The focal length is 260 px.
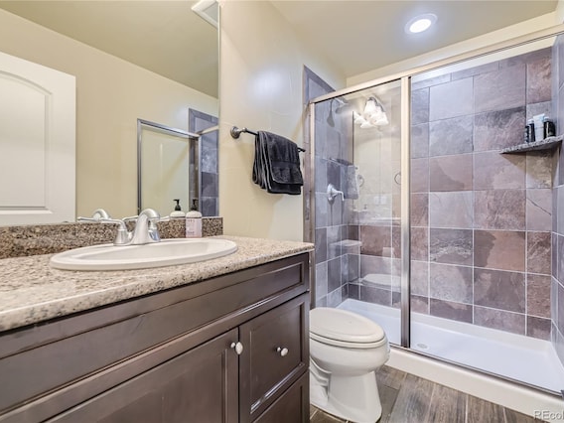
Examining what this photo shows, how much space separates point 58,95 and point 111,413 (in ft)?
3.15

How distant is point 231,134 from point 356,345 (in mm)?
1257

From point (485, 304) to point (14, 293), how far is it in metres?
2.70

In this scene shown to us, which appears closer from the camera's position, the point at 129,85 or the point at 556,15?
the point at 129,85

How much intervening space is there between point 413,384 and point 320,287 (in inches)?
34.7

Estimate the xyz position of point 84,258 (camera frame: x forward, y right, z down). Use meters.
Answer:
(0.78, -0.58, 0.14)

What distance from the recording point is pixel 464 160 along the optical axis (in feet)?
7.17

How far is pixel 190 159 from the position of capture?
130 centimetres

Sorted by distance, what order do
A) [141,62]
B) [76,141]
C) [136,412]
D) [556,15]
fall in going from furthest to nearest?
[556,15]
[141,62]
[76,141]
[136,412]

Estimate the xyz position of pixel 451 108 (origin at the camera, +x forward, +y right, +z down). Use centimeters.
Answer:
(223, 142, -86)

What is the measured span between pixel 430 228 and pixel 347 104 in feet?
4.31

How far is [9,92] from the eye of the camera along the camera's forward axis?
0.79 m

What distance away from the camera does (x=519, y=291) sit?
1977mm

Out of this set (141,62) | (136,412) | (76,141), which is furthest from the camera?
(141,62)

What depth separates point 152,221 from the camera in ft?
3.47

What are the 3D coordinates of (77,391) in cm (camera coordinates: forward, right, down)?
(46, -35, 31)

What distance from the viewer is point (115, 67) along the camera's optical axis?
103cm

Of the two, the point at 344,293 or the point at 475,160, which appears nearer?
the point at 475,160

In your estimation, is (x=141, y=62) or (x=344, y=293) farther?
(x=344, y=293)

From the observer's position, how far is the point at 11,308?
39 centimetres

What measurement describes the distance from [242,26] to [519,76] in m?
2.03

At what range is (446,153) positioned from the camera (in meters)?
2.25

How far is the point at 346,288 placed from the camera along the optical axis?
102 inches
